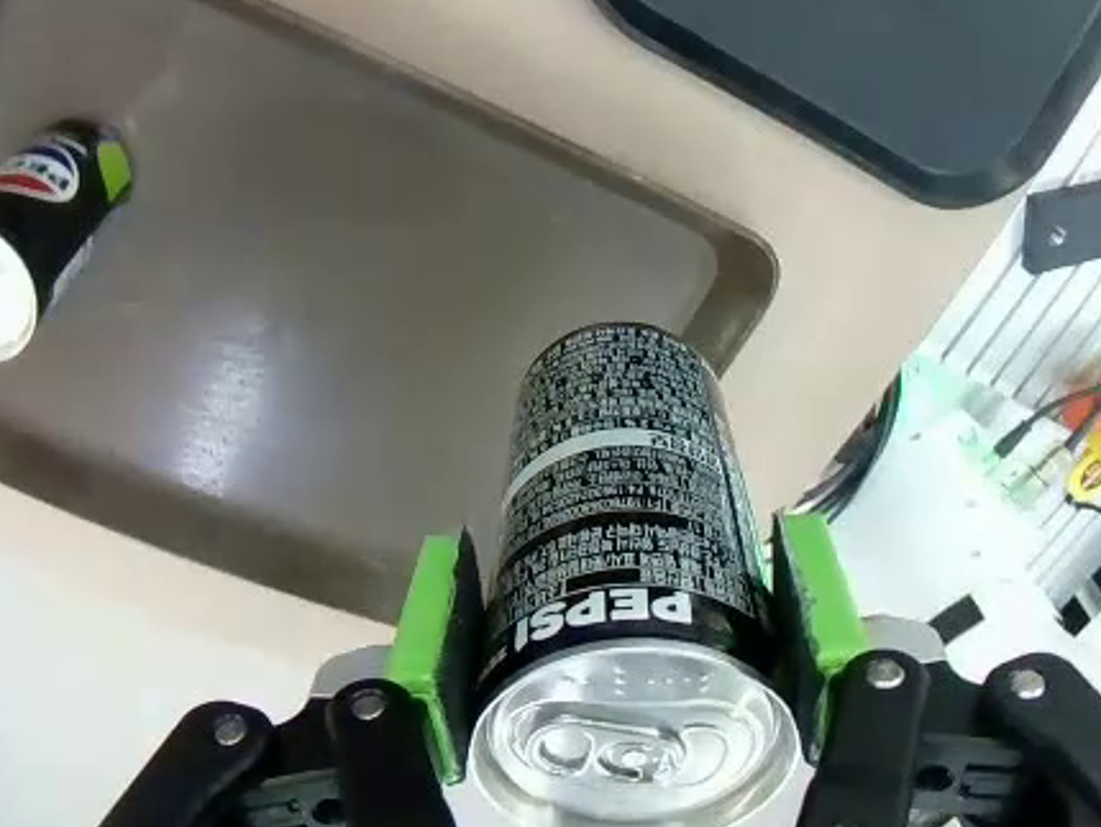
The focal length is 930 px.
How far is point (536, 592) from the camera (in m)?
0.127
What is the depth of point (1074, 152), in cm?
60.1
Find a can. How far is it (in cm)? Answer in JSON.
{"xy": [633, 725], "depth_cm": 11.6}
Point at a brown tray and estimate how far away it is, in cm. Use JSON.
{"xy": [270, 382], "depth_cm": 42.7}
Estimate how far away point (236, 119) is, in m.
0.364
